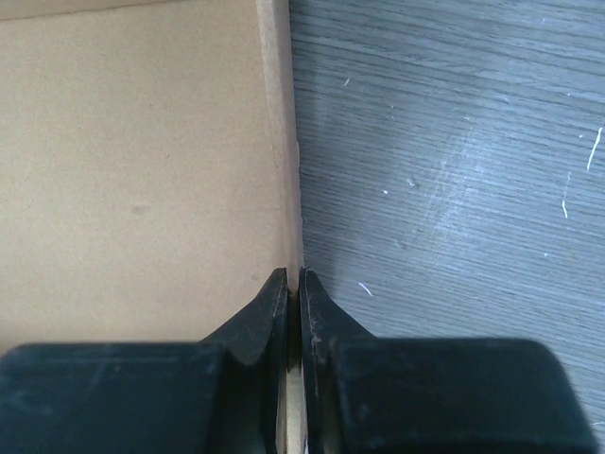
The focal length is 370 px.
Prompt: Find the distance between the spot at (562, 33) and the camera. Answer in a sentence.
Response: That's 14.1 centimeters.

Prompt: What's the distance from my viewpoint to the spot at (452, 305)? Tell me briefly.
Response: Close to 18.4 centimeters.

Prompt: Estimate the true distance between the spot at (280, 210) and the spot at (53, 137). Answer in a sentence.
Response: I get 11.7 centimeters.

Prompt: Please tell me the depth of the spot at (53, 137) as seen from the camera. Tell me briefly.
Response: Around 17.9 centimeters.

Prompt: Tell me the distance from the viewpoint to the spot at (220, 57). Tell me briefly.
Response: Around 15.6 centimeters.

